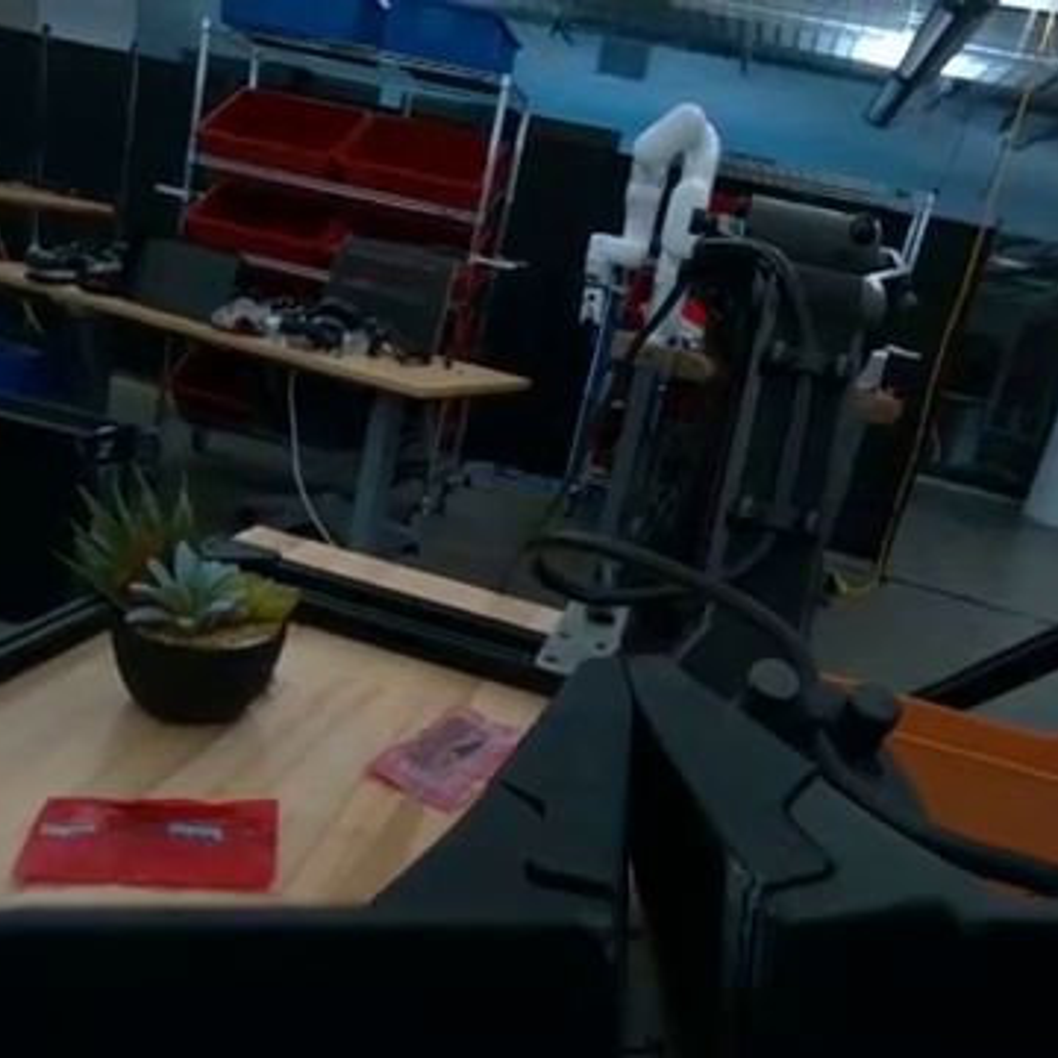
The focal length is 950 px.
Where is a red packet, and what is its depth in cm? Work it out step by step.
Position in the image: (148, 841)
Edges: (25, 842), (278, 846)
Apparent span = √((278 − 25)² + (846 − 842)²) = 253 px
Physical span ≈ 11.3 cm
Depth = focal length × physical span / apparent span = 950 × 11.3 / 253 = 42.4 cm
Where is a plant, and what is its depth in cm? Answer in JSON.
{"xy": [189, 603], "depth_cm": 51.8}
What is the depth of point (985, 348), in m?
4.411
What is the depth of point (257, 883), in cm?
43.8
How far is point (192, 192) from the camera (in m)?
3.557
